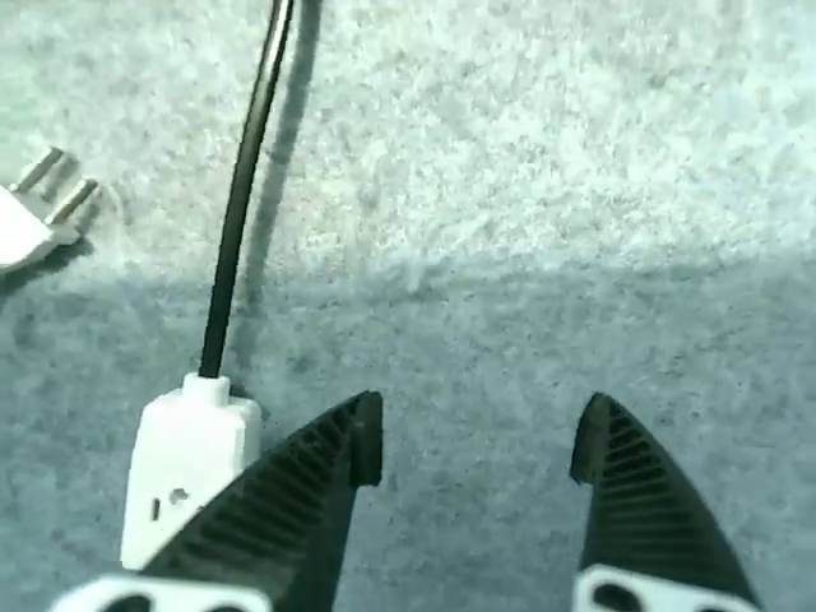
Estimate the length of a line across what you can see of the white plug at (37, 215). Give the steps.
Physical span ≈ 2.0 cm
Endpoints: (14, 184), (60, 245)
Apparent span = √((60 - 14)² + (245 - 184)²) = 76 px
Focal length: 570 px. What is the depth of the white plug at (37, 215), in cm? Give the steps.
Distance from the camera = focal length · physical span / apparent span = 570 · 2.0 / 76 = 15.0 cm
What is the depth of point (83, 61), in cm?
15.2
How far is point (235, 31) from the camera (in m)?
0.149
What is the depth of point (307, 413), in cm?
16.6
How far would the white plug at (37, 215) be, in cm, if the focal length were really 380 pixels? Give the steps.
Distance from the camera = focal length · physical span / apparent span = 380 · 2.0 / 76 = 10.0 cm
